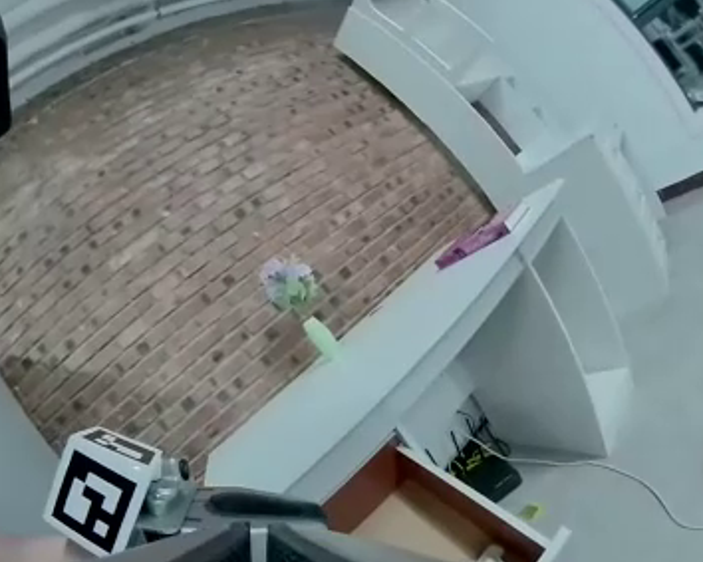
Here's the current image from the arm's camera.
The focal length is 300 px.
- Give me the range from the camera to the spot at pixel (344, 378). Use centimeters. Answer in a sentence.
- The depth at the spot at pixel (344, 378) is 64.7 cm.
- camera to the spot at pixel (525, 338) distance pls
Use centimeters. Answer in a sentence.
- In this image, the depth of the spot at pixel (525, 338) is roughly 89.2 cm.
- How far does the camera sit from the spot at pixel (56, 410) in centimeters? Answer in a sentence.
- The distance from the camera to the spot at pixel (56, 410) comes out to 61.1 cm.
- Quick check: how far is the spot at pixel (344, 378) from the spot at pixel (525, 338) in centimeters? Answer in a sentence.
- A string stretched from the spot at pixel (344, 378) to the spot at pixel (525, 338) would measure 59.3 cm.
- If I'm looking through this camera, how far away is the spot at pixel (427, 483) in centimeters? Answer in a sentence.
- The picture puts the spot at pixel (427, 483) at a depth of 48.8 cm.
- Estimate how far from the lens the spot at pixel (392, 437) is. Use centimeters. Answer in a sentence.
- The picture puts the spot at pixel (392, 437) at a depth of 49.6 cm.
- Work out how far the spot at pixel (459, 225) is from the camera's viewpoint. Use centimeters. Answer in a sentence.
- The camera sees the spot at pixel (459, 225) at a depth of 167.8 cm.
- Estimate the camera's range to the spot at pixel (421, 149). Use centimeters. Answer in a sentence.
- The depth of the spot at pixel (421, 149) is 176.4 cm.
